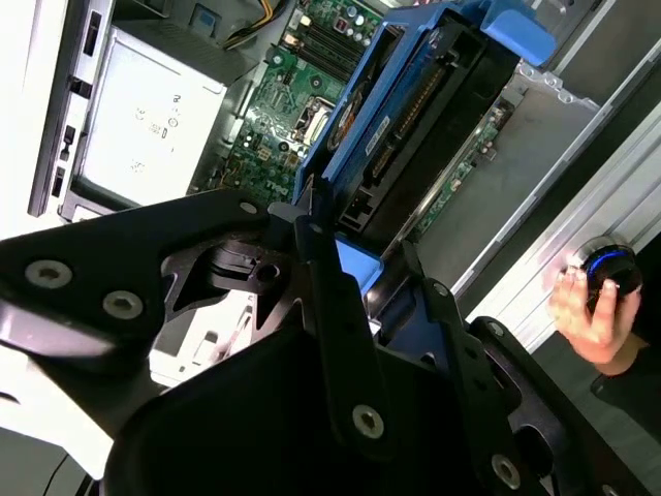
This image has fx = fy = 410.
**What's the z-distance of pixel (275, 58) from the camera? No need to be exact. Don't use digits.**
three hundred ninety-eight millimetres

**Distance of pixel (115, 69) from the lens? No need to be exact. Don't use digits.**
two hundred seventy-one millimetres

**Pixel (70, 357) is how far from the camera? No need to be exact. Don't use digits.**
sixty-three millimetres

**What's the range from the camera to pixel (498, 136)? No need to be exact. Don't use digits.**
four hundred thirty-seven millimetres

**Estimate the camera's range to pixel (331, 188). No need to be exact. Don't use digits.**
one hundred fifty-three millimetres

**Check whether the distance from the camera to pixel (387, 92) exceeds 70 millimetres. True or false?**
true

